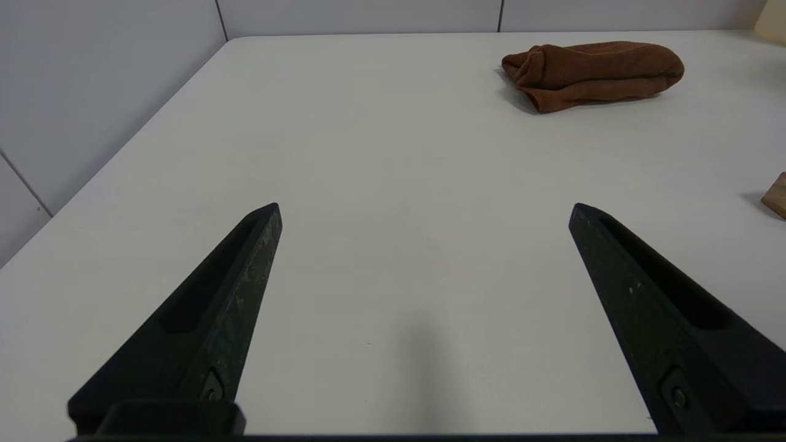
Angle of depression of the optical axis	43 degrees
